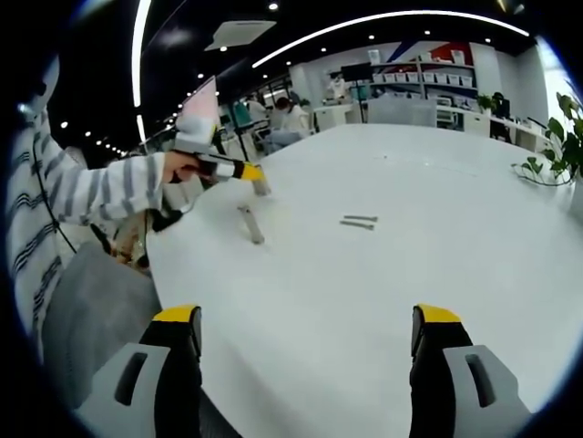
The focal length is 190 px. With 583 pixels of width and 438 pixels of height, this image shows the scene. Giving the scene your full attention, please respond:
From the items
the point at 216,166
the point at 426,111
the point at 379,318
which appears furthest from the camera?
the point at 426,111

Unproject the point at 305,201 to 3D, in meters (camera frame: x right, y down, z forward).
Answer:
(0.009, -0.043, 0.372)

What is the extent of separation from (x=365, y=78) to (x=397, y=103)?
2949 mm

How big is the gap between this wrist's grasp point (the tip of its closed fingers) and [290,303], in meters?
0.077

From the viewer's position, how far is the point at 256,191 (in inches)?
17.58

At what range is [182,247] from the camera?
344 millimetres

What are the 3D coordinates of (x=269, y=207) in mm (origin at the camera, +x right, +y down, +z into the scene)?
(-63, -32, 386)

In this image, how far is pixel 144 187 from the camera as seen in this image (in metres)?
0.266

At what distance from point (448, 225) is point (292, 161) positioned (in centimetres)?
50.7

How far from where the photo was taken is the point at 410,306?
154 mm

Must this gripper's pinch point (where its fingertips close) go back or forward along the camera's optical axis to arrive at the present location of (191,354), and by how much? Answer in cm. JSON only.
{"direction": "back", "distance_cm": 6.7}

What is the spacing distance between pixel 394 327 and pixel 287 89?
633.5 centimetres

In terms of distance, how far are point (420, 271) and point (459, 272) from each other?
5.2 cm

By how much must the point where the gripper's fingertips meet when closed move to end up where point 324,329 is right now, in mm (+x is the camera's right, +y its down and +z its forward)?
(19, 38, 37)

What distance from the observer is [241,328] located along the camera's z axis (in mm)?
179

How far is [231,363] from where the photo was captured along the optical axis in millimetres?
146

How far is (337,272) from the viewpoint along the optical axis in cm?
21.5

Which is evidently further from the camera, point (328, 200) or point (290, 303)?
point (328, 200)

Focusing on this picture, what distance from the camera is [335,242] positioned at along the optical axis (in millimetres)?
257

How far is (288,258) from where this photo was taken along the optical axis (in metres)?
0.254

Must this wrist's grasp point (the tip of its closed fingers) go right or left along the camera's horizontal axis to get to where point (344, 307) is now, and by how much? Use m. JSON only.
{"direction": "right", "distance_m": 0.040}

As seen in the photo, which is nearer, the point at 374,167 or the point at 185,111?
the point at 374,167

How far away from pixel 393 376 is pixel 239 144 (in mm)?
2246

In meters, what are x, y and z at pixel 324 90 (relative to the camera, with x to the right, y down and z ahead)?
(0.669, -3.699, 4.466)

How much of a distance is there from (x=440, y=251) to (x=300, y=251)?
0.611ft

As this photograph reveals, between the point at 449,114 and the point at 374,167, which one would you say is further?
the point at 449,114

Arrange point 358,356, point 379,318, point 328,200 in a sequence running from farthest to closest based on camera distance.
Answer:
point 328,200 → point 379,318 → point 358,356
